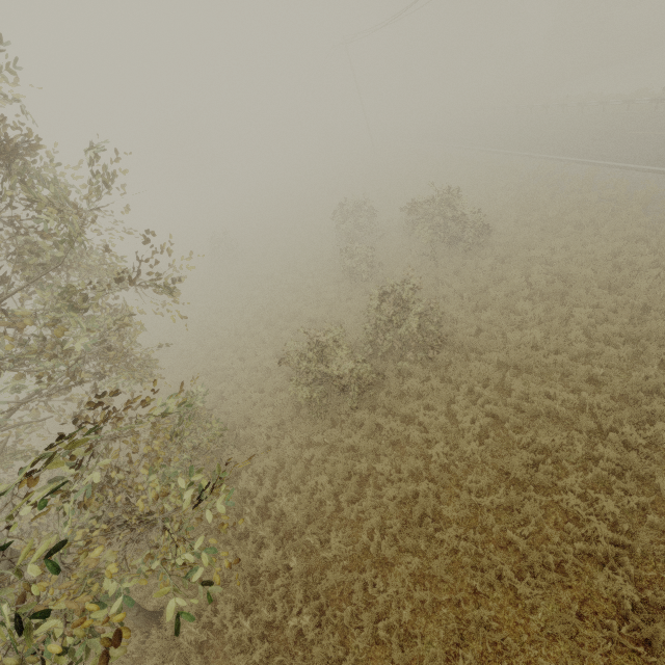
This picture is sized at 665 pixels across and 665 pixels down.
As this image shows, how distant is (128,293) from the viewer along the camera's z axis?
3244 cm

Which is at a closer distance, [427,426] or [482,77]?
[427,426]

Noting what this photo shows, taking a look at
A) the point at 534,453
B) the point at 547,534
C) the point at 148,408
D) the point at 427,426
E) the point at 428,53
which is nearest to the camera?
the point at 547,534

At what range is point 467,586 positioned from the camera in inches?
272

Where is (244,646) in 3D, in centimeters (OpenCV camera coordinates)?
(-187, 669, 708)

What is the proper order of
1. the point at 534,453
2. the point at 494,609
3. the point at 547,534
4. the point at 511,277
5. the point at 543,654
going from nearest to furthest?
the point at 543,654 → the point at 494,609 → the point at 547,534 → the point at 534,453 → the point at 511,277

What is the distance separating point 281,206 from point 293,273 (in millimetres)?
19663

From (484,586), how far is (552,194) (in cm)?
1959

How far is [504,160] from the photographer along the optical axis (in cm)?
2506

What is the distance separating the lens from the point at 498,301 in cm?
1240

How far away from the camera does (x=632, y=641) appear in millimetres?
5609

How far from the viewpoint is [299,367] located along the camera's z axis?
10.4m

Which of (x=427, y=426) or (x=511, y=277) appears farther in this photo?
(x=511, y=277)

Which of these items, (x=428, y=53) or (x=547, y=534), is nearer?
(x=547, y=534)

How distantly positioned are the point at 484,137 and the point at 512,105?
10.6 meters

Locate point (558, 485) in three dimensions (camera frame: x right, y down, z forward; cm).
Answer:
(514, 348, 756)

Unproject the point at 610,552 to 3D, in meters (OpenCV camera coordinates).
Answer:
(5.26, 4.16, 6.29)

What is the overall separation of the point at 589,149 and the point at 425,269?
14.5 metres

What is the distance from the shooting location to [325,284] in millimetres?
19281

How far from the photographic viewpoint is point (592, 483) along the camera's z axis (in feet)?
24.7
